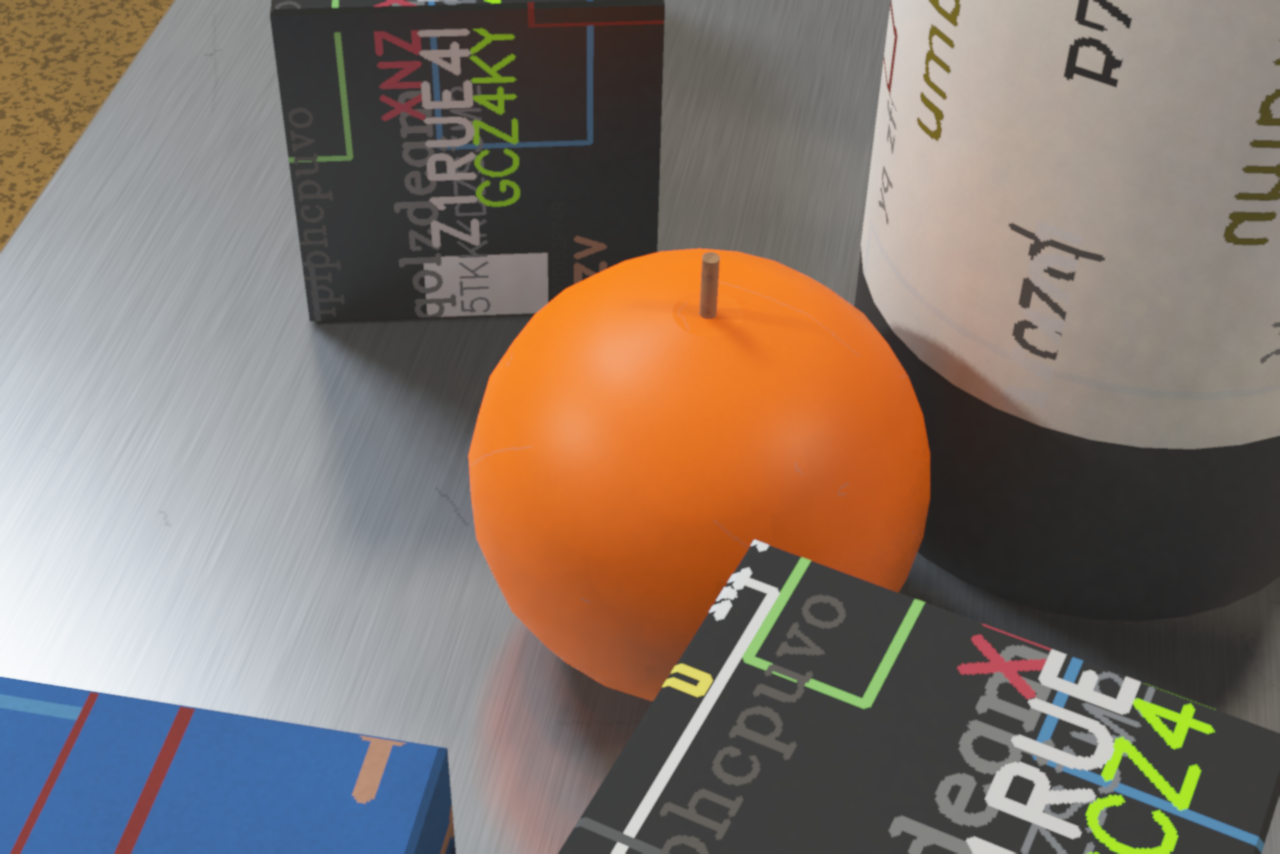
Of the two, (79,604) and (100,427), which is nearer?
(79,604)

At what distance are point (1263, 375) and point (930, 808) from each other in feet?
0.379

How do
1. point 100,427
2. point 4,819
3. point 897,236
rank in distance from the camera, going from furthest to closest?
point 100,427
point 897,236
point 4,819

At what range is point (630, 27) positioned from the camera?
33.2cm

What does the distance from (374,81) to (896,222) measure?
97mm

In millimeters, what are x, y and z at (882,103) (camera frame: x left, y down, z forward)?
(-38, -51, 303)

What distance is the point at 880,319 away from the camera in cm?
31.6

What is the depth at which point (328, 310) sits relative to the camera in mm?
370

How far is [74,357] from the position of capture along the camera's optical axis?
1.193 feet

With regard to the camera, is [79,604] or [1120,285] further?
[79,604]

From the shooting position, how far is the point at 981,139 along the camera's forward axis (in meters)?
0.273

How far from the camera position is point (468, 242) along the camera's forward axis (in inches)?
14.22

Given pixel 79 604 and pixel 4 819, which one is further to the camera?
pixel 79 604

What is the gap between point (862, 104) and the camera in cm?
43.0

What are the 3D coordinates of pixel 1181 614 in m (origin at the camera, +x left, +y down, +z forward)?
(-0.090, 0.031, 0.321)

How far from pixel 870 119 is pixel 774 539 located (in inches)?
7.24

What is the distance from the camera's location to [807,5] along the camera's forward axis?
1.508 ft

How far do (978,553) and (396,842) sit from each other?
14.8 centimetres

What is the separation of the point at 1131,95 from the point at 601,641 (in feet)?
0.343

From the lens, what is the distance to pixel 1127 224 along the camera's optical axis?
0.876ft

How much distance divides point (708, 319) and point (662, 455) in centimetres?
2.3

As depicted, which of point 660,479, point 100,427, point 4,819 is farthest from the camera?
point 100,427

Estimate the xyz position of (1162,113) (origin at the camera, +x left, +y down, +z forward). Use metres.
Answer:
(-0.069, -0.041, 0.254)
